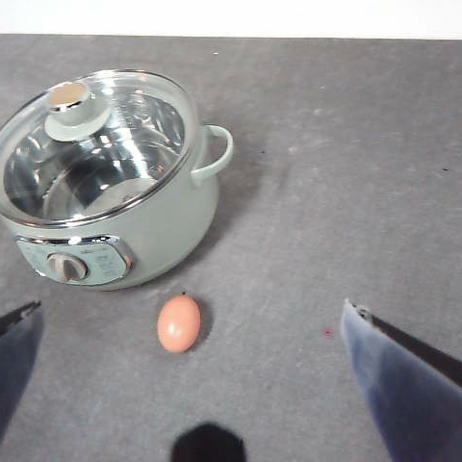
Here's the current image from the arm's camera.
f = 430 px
fingertips to the egg at pixel <179, 320> along approach axis - 245 millimeters
jaw tip to the pot at pixel <97, 175> distance - 442 millimeters
Wrist image vertical direction from the gripper axis for the egg at pixel <179, 320> - Down
the egg at pixel <179, 320> left-right relation to gripper - Left
the lid at pixel <102, 139> distance along gripper axis - 402 millimeters
the lid at pixel <102, 139> side-to-side offset from the gripper axis - Left by 118 millimeters
